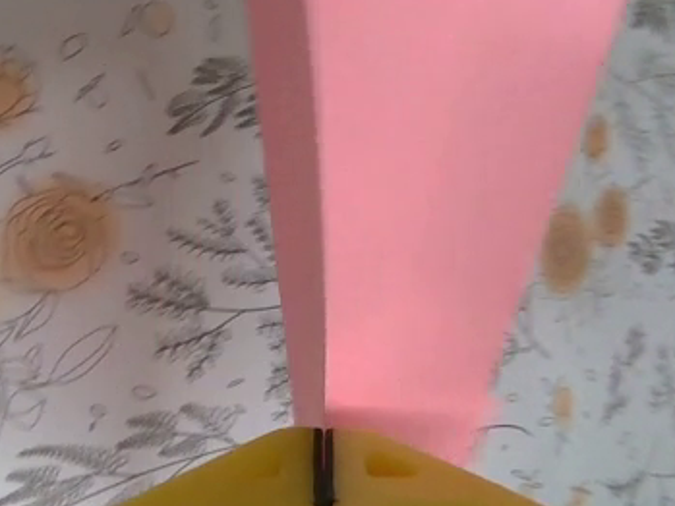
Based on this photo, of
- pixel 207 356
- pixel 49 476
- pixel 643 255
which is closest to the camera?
pixel 49 476

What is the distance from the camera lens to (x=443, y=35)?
0.343 feet

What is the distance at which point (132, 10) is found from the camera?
0.641ft

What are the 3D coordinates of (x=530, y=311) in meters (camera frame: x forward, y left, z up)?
(0.318, -0.080, -0.024)

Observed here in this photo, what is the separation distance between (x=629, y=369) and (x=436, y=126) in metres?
0.301

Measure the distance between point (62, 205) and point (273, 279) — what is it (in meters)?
0.070

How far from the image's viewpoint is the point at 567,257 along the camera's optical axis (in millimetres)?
334

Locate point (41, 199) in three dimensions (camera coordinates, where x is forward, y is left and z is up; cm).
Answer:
(18.4, 7.4, 1.3)

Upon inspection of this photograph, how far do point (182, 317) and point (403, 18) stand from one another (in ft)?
0.442

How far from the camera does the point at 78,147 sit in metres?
0.189

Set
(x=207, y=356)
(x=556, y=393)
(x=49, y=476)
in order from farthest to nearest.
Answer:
(x=556, y=393), (x=207, y=356), (x=49, y=476)

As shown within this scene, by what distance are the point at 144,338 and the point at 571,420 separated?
8.37 inches

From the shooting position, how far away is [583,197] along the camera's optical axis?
339 millimetres

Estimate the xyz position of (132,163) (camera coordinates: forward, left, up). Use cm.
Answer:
(19.9, 5.5, 2.4)

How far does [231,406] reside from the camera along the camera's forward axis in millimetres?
224

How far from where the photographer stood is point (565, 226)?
332 millimetres

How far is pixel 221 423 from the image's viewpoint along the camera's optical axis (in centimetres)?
22.3

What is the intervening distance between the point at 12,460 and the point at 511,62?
0.149m

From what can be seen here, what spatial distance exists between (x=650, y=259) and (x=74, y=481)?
0.296 metres

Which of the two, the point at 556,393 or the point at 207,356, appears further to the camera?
the point at 556,393

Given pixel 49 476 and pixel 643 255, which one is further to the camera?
pixel 643 255

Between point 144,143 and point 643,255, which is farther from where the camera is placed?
point 643,255

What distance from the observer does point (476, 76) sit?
112mm
